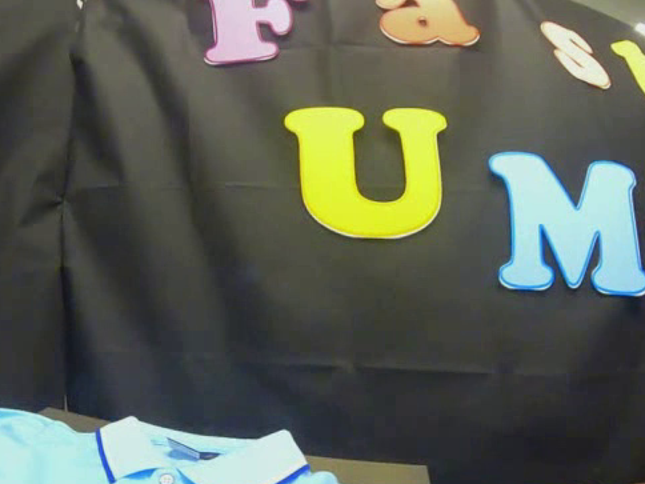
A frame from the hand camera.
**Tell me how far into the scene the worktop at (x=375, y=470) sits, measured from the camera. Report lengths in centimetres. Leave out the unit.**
32.1

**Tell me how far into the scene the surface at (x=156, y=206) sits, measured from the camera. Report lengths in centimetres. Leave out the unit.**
84.1

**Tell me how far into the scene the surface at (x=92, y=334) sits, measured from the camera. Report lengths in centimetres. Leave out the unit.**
78.3

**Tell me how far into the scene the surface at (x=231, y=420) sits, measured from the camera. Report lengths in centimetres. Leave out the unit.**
81.4

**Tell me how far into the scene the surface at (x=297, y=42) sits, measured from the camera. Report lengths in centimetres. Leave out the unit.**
93.2

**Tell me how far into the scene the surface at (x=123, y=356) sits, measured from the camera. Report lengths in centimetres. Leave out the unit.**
79.3

